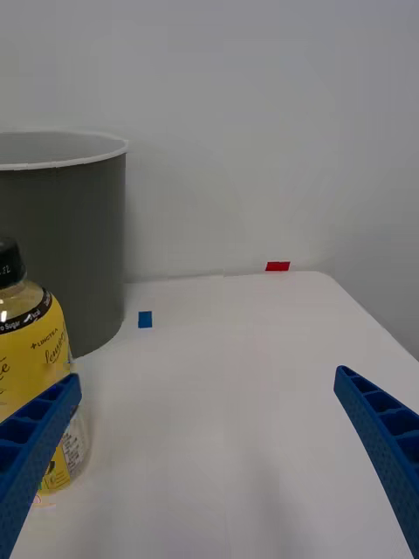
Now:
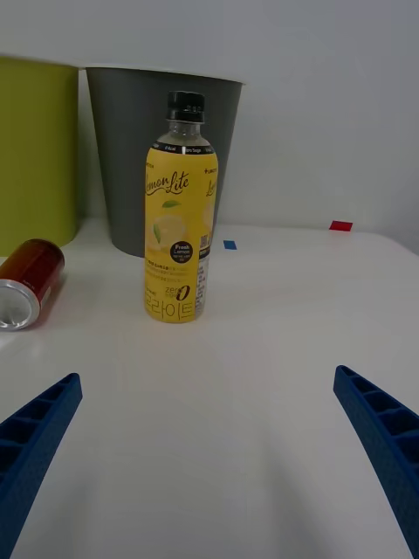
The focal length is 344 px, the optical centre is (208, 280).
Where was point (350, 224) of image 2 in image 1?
[287, 264]
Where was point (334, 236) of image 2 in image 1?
[269, 282]
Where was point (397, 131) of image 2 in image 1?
[327, 165]
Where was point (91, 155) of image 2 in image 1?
out of view
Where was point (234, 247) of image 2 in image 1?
[150, 324]
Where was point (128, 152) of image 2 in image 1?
out of view
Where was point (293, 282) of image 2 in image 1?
[211, 378]
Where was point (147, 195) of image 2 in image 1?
out of view
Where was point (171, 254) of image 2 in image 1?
hidden
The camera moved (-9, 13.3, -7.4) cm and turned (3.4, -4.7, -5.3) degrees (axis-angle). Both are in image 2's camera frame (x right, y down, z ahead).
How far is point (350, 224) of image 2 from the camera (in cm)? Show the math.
Match in image 1: (287, 264)
Lens distortion: small
Without the rotation = (287, 264) rotated by (-3.4, 4.7, 5.3) degrees = (318, 293)
Disparity in y = 293 - 224 = 69 px
Pixels from centre = 293 - 280 = 13 px
Depth = (focal length · move down - pixels from centre · move ahead) / disparity = (344 · 13.3 - 13 · (-7.4)) / 69 = (4575.2 - (-96.2)) / 69 = 4671.4 / 69 = 67.7 cm
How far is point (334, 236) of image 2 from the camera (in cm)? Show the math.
Match in image 1: (269, 282)
Lens distortion: small
Without the rotation = (269, 282) rotated by (-3.4, 4.7, 5.3) degrees = (297, 310)
Disparity in y = 310 - 236 = 74 px
Pixels from centre = 310 - 280 = 30 px
Depth = (focal length · move down - pixels from centre · move ahead) / disparity = (344 · 13.3 - 30 · (-7.4)) / 74 = (4575.2 - (-222)) / 74 = 4797.2 / 74 = 64.8 cm
